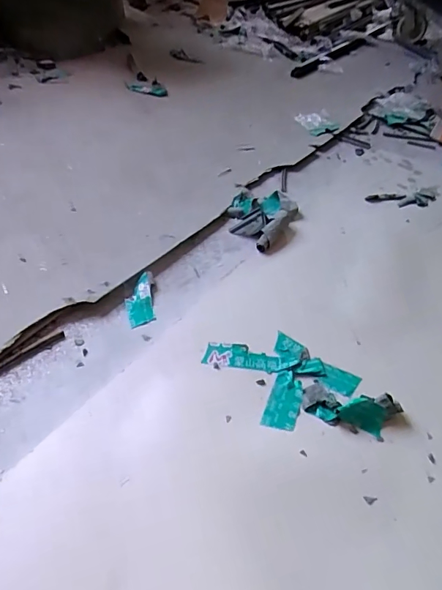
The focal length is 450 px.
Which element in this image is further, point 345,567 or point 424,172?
point 424,172

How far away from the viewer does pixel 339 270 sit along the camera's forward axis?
32.22 inches

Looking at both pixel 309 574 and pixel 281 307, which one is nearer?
pixel 309 574

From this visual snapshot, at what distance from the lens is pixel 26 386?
58.0 cm

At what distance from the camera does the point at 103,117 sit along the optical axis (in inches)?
45.53

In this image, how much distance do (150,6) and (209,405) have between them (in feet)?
7.322

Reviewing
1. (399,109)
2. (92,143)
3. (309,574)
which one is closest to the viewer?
(309,574)

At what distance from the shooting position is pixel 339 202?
40.36 inches

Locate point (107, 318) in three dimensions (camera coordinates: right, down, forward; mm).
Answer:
(-171, 36, 680)

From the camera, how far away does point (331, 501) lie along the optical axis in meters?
0.502

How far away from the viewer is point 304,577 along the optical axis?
443 mm

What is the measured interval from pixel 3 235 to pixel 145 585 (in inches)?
24.31

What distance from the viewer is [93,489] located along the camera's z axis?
0.491m

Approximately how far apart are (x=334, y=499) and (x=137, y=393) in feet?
0.873

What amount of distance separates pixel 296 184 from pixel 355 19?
185.1cm

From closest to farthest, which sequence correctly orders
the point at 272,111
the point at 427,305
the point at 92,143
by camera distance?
the point at 427,305 < the point at 92,143 < the point at 272,111

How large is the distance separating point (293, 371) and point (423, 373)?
0.192 meters

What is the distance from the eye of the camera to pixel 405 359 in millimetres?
672

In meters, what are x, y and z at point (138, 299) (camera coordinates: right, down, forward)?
(-0.129, 0.007, 0.708)

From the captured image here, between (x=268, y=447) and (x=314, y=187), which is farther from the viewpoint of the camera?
(x=314, y=187)

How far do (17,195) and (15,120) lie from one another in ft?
1.217

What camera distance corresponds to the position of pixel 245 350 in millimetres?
650

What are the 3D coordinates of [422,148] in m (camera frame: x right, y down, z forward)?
(0.589, -0.429, 1.318)
